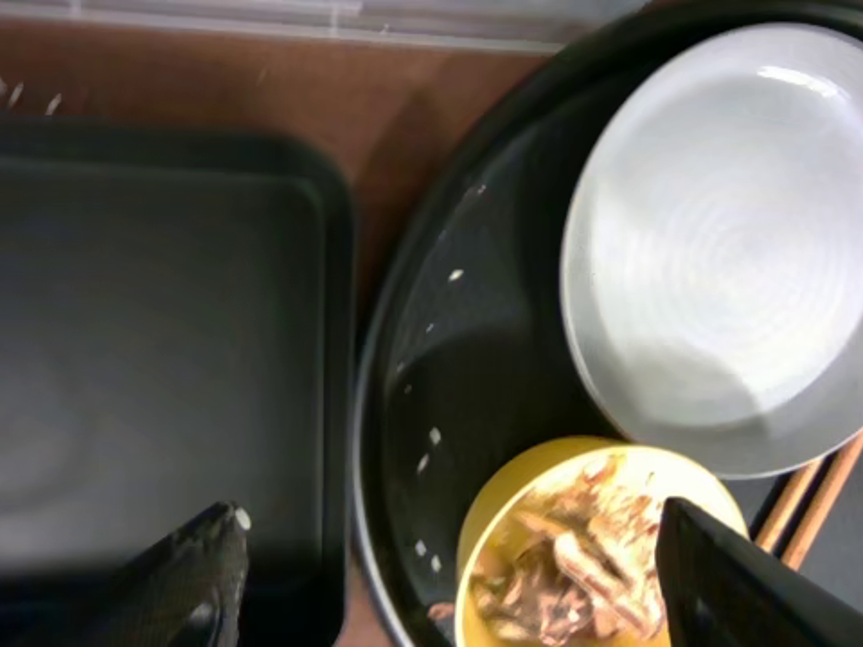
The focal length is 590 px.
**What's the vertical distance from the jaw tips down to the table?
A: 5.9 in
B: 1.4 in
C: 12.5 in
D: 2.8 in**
A

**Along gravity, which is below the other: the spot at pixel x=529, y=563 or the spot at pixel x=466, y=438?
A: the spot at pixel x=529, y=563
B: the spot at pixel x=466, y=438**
B

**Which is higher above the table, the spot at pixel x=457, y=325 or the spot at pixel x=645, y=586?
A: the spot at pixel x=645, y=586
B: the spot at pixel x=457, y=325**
A

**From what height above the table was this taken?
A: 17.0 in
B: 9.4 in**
B

